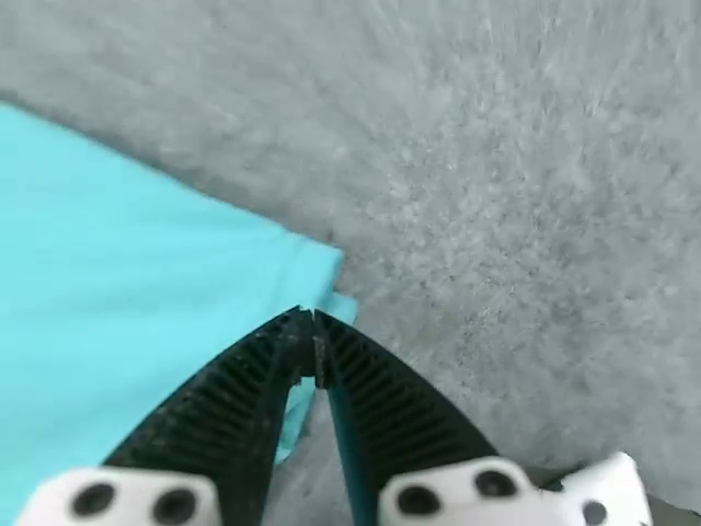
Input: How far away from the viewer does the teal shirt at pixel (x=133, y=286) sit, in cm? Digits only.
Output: 16.5
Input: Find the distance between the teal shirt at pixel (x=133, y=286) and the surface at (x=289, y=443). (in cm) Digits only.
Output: 7.9
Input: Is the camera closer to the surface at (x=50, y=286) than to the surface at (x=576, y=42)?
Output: Yes.
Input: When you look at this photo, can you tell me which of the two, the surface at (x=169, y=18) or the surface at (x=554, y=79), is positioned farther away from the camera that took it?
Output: surface at (x=554, y=79)
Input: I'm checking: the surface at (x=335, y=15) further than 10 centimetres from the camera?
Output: Yes.
